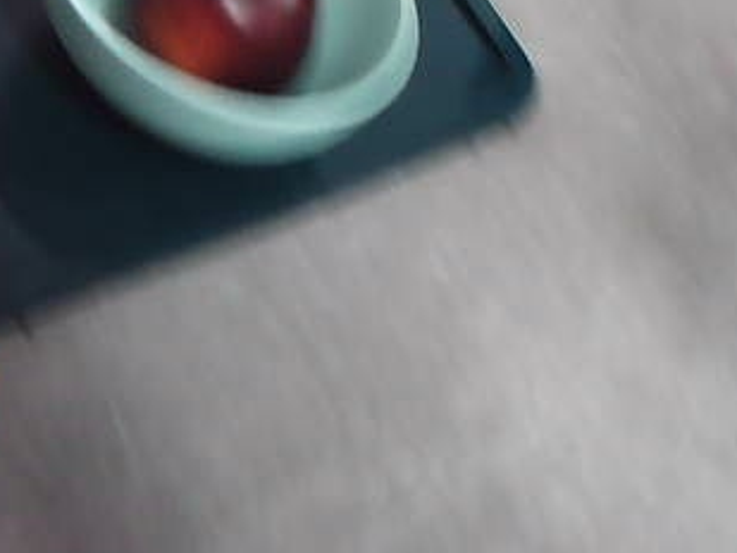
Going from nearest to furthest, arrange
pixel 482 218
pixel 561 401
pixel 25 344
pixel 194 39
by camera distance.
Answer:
pixel 25 344 → pixel 194 39 → pixel 561 401 → pixel 482 218

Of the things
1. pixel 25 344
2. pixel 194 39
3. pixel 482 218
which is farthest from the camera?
pixel 482 218

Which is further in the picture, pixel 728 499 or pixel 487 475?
pixel 728 499

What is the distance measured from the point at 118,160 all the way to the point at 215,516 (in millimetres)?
125

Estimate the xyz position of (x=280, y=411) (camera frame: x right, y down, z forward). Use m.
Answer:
(-0.028, 0.044, 0.357)

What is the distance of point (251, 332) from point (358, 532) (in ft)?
0.247

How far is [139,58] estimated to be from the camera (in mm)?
333

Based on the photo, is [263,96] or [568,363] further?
[568,363]

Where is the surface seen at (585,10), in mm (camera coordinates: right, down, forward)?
(104, -128, 522)

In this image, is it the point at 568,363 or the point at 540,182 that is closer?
the point at 568,363

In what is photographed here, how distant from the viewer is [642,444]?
1.333 ft

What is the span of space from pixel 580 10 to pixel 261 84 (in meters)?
0.208

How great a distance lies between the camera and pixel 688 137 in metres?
0.507

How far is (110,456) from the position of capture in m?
0.329

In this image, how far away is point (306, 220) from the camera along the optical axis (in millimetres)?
398

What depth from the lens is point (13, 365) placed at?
33.2 centimetres

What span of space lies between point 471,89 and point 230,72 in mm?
128

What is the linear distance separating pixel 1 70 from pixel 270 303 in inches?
4.46

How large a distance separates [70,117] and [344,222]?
9.7 centimetres

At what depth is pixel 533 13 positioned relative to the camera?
0.505m

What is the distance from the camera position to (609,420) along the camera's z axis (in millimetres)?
406

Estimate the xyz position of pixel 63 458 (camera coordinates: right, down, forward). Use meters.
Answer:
(-0.086, 0.053, 0.324)

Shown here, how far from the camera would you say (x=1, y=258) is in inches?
13.53
